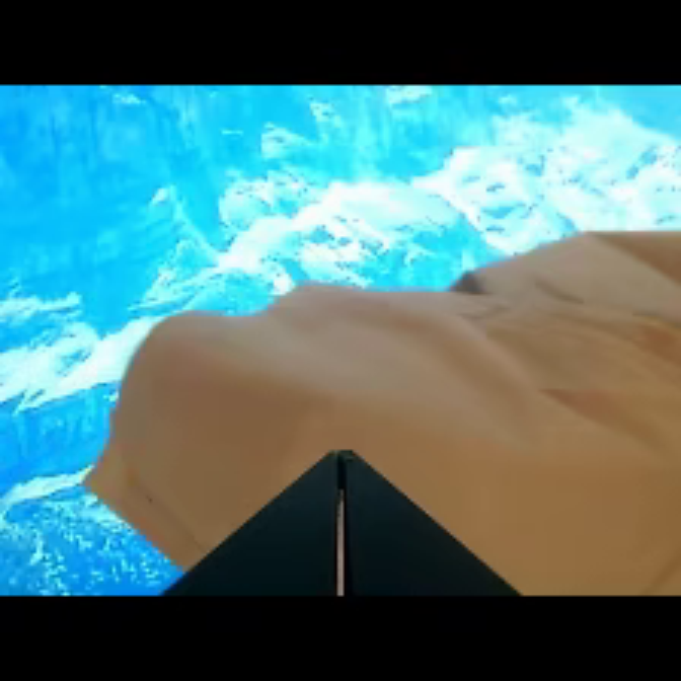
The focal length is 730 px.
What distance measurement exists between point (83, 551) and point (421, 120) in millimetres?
283

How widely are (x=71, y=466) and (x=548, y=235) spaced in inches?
10.70

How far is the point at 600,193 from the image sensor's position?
376 millimetres

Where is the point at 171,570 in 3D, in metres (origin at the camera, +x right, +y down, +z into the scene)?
(-0.074, 0.110, 0.369)

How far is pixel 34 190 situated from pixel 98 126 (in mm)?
48

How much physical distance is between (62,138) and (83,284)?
8.0cm

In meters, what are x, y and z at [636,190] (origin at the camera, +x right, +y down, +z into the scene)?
(0.164, -0.084, 0.375)

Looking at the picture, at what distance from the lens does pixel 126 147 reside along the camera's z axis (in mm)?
384

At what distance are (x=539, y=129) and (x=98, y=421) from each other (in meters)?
0.27

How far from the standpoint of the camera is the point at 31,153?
0.39 metres

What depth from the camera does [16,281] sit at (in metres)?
0.38

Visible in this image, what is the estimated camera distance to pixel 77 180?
15.10 inches

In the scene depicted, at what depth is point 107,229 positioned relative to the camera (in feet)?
1.25

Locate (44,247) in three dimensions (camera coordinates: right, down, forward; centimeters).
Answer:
(-14.3, -5.5, 38.1)

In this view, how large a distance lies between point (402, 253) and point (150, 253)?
0.427 feet

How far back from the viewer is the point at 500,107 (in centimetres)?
38.0

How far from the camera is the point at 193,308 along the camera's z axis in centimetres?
37.5

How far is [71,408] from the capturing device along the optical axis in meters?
0.38
